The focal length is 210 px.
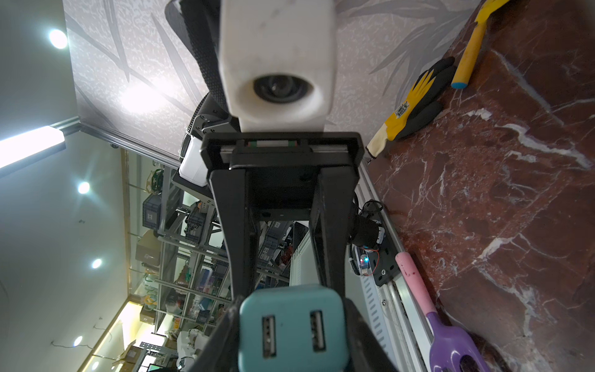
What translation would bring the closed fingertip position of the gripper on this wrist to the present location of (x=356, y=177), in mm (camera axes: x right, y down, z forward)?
(38, -56, 24)

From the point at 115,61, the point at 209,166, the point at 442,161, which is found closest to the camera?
the point at 209,166

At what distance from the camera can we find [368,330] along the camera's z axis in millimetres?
72

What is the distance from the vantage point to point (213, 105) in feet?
0.70

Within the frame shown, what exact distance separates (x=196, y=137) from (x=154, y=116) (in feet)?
2.00

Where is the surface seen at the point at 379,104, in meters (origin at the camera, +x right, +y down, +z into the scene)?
(0.274, -0.237, 0.637)

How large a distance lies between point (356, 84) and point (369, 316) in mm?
561

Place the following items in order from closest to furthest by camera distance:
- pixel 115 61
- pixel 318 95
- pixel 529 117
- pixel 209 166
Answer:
pixel 318 95 → pixel 209 166 → pixel 529 117 → pixel 115 61

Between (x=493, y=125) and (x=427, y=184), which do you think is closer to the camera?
(x=493, y=125)

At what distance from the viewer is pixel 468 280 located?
10.92 inches

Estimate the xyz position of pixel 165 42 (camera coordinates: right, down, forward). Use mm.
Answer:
(-348, -382, 586)

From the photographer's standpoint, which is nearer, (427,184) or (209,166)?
(209,166)

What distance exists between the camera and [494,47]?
0.37 m

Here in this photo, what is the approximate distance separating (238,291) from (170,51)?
0.72 metres

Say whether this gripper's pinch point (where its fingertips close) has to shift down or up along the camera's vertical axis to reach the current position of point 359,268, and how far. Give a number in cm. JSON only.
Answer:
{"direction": "down", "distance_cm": 12.8}

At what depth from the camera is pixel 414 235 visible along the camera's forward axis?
38.9cm

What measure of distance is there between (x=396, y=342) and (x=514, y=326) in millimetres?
165

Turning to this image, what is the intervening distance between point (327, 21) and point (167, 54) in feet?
2.40

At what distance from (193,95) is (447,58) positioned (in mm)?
669

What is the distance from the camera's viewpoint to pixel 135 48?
23.62 inches

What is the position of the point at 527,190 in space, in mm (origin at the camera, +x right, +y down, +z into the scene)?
(287, 3, 252)

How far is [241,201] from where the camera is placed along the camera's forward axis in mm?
112

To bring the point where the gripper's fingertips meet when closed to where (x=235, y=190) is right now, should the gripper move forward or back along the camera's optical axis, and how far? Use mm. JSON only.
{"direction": "forward", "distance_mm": 20}

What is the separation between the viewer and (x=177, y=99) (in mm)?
667

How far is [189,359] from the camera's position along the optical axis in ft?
2.44

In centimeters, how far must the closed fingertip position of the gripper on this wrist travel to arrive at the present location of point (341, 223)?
4.5

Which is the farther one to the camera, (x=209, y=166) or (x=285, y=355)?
(x=209, y=166)
